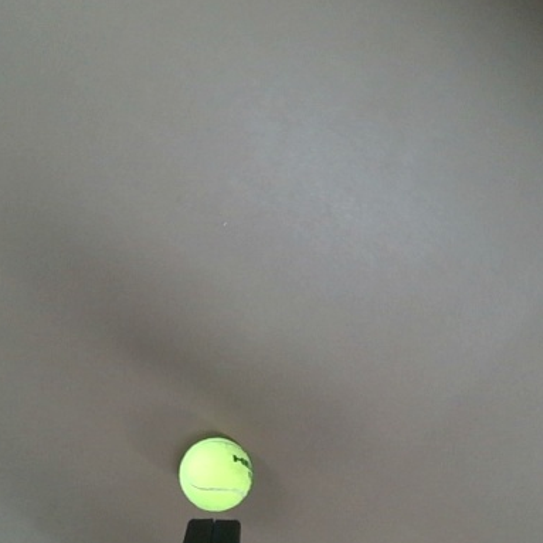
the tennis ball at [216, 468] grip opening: 0.067 m
